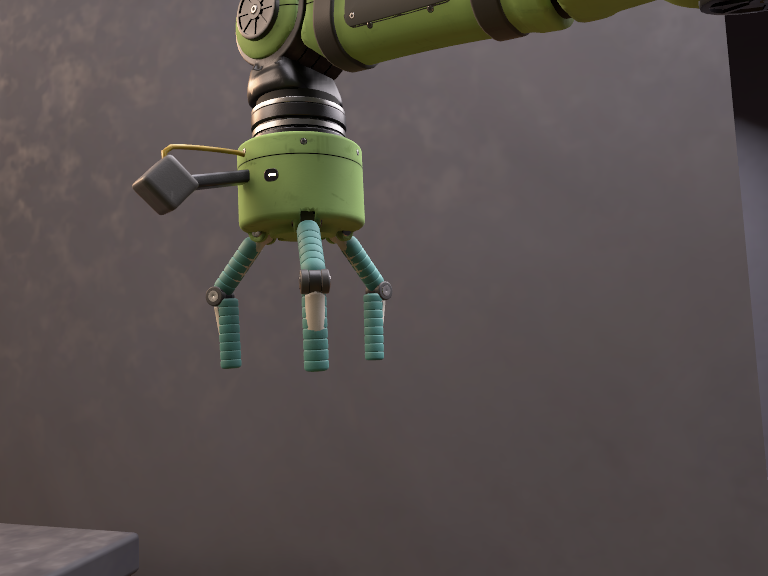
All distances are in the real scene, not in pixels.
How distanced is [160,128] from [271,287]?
1.149ft

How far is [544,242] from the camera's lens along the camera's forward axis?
0.81m

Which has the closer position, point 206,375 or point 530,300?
point 530,300

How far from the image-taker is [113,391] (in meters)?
1.02

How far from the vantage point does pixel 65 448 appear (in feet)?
3.42

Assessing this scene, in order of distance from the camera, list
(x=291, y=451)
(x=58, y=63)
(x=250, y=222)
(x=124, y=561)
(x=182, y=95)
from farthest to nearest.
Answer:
(x=58, y=63) > (x=182, y=95) > (x=291, y=451) > (x=124, y=561) > (x=250, y=222)

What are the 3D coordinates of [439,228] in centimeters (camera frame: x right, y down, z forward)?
(8.0, -8.6, 85.7)

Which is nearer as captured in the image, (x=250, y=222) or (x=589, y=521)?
(x=250, y=222)

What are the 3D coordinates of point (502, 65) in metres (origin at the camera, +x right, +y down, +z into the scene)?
(0.167, -0.314, 0.841)

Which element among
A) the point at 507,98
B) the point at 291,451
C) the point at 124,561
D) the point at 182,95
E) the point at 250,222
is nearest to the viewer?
the point at 250,222

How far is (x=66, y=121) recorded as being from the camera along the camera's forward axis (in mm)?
1083

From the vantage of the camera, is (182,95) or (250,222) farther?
(182,95)

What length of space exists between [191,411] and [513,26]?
83.1cm

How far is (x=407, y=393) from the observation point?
0.86 meters

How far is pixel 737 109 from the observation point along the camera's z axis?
164.2 cm

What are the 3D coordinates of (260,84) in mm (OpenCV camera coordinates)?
(-79, -130, 381)

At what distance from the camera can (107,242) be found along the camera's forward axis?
103.9 cm

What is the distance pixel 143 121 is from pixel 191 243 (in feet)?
0.78

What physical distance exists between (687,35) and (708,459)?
0.54 meters

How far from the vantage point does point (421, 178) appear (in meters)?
0.87

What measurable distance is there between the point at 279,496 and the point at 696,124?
0.78 meters

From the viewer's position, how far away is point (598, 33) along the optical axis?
0.80 meters

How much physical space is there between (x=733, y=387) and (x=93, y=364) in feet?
3.22
